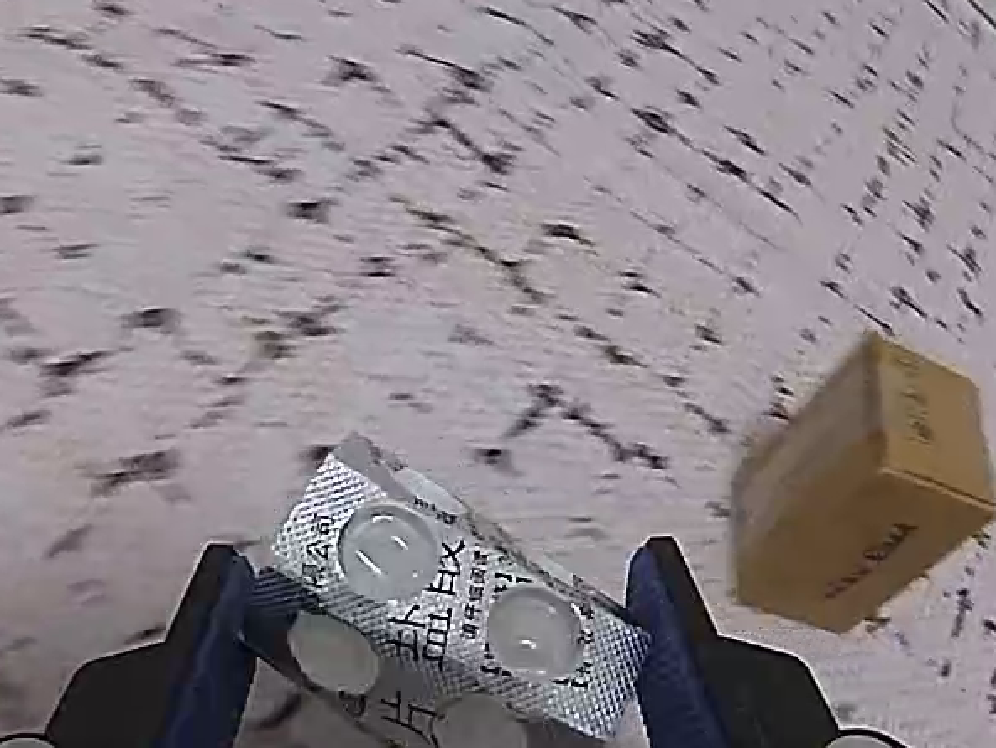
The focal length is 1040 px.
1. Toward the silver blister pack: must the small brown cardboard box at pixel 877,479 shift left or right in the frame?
left
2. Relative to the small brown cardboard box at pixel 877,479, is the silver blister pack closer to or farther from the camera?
closer
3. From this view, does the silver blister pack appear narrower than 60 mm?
Yes
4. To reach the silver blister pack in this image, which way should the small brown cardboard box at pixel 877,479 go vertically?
down
